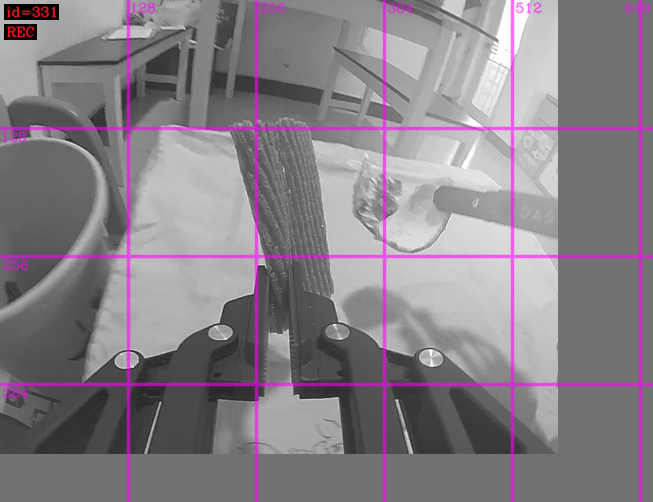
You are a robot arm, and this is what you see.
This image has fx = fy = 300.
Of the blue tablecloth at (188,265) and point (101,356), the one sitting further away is the blue tablecloth at (188,265).
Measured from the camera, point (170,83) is 153.9 cm away.
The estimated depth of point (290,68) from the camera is 171.3 cm.
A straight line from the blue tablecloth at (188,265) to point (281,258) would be 11.7 cm long.
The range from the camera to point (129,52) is 73.2 cm.
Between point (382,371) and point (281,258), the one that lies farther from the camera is point (281,258).
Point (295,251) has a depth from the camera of 12.8 cm.
